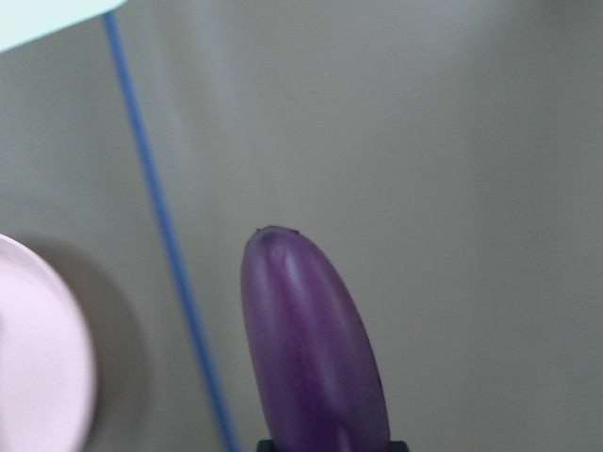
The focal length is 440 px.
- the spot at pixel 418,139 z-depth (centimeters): 30.0
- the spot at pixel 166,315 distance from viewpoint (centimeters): 31.8
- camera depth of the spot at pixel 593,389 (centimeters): 27.6
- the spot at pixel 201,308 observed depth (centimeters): 31.5
